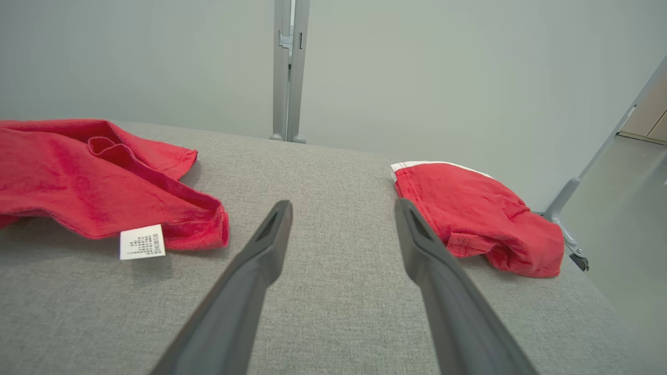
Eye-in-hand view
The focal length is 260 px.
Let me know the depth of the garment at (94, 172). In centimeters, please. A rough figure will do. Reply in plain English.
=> The garment at (94, 172) lies at roughly 19 cm from the camera.
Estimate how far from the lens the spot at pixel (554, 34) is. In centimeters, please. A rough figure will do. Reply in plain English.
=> The estimated depth of the spot at pixel (554, 34) from the camera is 62 cm.
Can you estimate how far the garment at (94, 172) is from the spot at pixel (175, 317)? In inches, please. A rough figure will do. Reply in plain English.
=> A straight line from the spot at pixel (175, 317) to the garment at (94, 172) would be 5 in long.
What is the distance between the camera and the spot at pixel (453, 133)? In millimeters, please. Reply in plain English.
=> Measured from the camera, the spot at pixel (453, 133) is 758 mm away.
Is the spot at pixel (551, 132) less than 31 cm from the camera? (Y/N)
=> N
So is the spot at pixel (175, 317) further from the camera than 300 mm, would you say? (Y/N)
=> N
